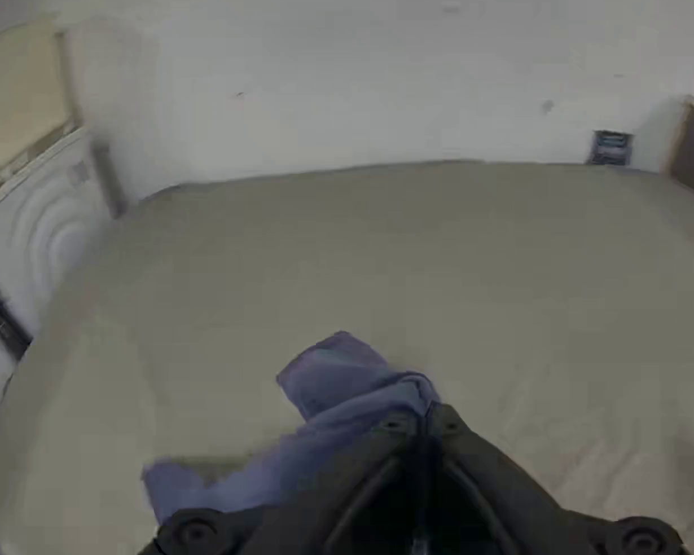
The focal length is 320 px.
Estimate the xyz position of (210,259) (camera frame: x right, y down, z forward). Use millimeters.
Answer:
(-298, -37, 666)

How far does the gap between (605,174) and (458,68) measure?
0.597m

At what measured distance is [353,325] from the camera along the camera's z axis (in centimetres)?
47.2

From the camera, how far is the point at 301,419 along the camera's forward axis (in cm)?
37.3

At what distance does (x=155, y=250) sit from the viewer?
0.738 meters

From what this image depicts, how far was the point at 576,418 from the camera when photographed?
29.5cm

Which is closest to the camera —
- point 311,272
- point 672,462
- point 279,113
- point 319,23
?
point 672,462

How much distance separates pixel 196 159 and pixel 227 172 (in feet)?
0.426

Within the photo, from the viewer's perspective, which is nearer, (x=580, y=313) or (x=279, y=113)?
(x=580, y=313)

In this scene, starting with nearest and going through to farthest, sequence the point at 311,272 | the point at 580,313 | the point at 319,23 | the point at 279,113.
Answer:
1. the point at 580,313
2. the point at 311,272
3. the point at 319,23
4. the point at 279,113

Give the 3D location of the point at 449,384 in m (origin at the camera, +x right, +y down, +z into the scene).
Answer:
(0.124, 0.136, 0.372)

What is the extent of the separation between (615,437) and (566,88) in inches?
39.77

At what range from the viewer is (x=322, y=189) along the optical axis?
0.859 m

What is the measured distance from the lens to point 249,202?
2.839 feet

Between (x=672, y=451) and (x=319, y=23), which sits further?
(x=319, y=23)

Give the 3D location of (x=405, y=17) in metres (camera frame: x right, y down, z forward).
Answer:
(0.115, -0.722, 0.688)

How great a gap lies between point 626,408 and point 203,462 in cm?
54.6

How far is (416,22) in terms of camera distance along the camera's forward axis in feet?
2.276

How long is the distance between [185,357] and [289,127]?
75.2 cm

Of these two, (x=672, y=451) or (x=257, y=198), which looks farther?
(x=257, y=198)

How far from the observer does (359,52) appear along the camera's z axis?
0.771m

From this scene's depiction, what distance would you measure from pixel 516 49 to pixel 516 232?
61.1 centimetres

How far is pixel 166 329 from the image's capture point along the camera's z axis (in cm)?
52.6
